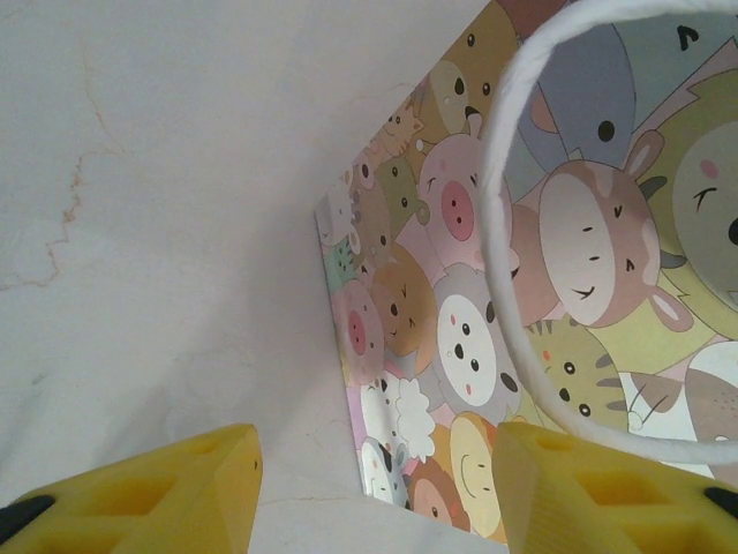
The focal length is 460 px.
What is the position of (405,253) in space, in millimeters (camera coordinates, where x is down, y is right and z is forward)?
(-12, 19, 238)

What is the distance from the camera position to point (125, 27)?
0.314 m

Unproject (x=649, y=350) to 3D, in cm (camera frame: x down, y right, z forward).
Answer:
(2.1, 7.9, 12.6)

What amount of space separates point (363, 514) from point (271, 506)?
64 mm

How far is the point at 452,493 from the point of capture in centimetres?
21.5

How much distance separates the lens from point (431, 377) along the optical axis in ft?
0.737

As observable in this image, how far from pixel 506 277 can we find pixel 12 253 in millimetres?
268

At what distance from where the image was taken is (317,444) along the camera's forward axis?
11.93 inches

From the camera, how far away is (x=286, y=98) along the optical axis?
1.170 feet

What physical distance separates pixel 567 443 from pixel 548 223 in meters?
0.092

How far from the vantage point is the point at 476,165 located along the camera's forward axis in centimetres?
18.3

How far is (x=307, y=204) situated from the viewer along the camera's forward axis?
1.124 feet

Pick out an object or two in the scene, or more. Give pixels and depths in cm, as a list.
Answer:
- paper bag (460,299): 20.2 cm

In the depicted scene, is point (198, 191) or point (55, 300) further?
point (198, 191)

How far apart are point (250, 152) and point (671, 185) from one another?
11.04 inches

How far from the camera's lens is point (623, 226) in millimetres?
130

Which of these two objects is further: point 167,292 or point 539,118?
point 167,292

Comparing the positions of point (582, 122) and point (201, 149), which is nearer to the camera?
point (582, 122)
